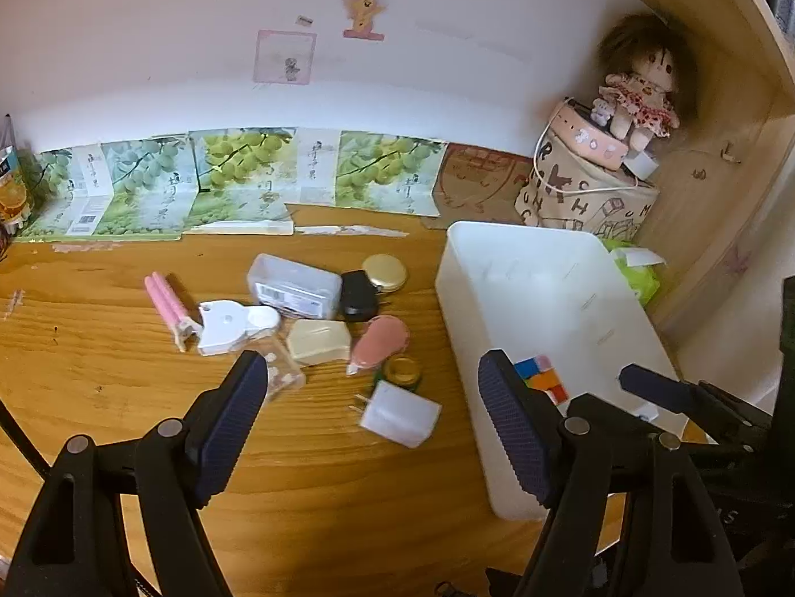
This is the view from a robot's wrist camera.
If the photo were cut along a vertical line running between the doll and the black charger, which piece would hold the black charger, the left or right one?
left
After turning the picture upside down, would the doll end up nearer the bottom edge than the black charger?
yes
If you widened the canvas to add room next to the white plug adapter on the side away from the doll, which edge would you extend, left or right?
left
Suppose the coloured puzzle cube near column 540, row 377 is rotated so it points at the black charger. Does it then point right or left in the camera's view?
left
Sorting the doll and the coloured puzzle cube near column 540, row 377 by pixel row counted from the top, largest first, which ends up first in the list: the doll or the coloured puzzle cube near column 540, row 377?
the coloured puzzle cube
